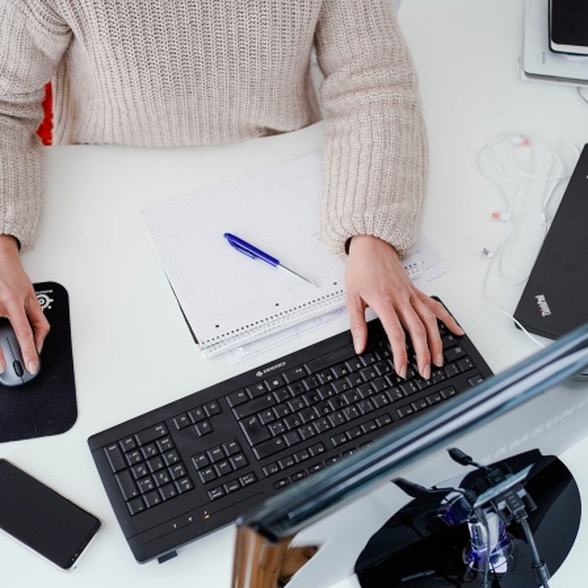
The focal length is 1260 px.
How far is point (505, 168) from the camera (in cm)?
179.0
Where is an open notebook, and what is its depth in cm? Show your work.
Location: (236, 277)
Endpoints: (176, 293), (318, 217)
Size in the image = √((318 − 176)² + (293 − 217)²) = 161 px
Real size ≈ 21.2 cm
Distance = focal length × real size ÷ size in the image = 1260 × 21.2 ÷ 161 = 165.9 cm
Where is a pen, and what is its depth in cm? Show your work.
Location: (260, 255)
Endpoints: (225, 235), (315, 285)
Size in the image = √((315 − 225)² + (285 − 235)²) = 103 px
Real size ≈ 13.6 cm
Distance = focal length × real size ÷ size in the image = 1260 × 13.6 ÷ 103 = 166.4 cm
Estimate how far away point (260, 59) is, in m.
1.71
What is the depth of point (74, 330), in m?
1.60
